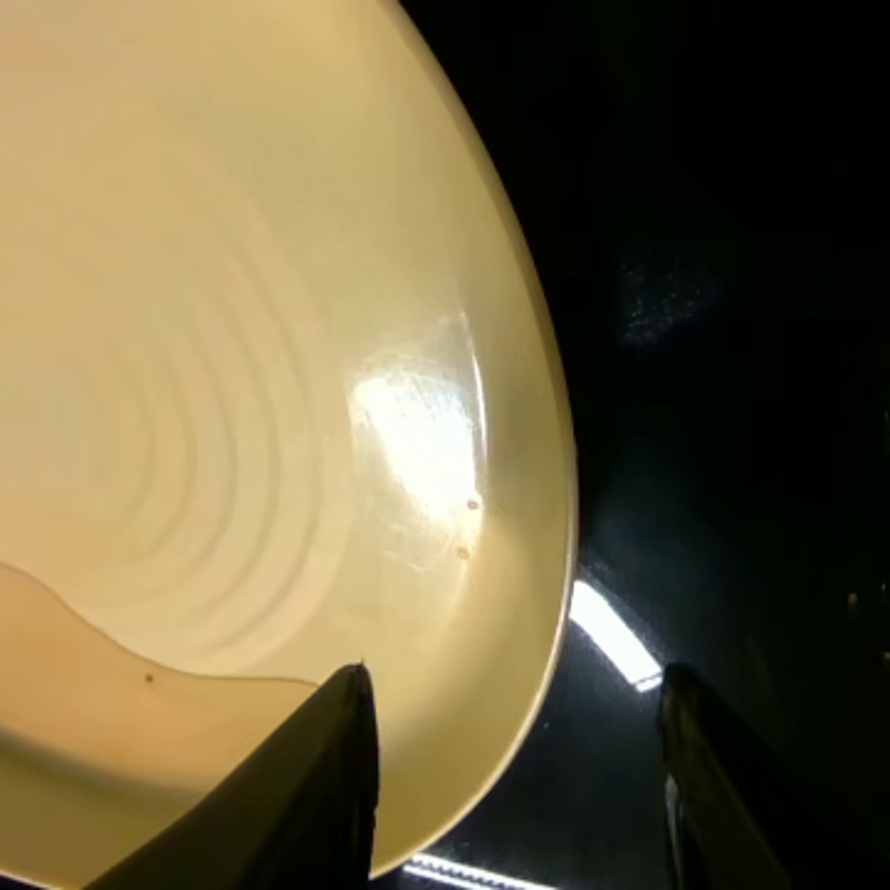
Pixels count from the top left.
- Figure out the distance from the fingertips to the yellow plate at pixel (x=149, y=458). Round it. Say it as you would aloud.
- Seven centimetres.
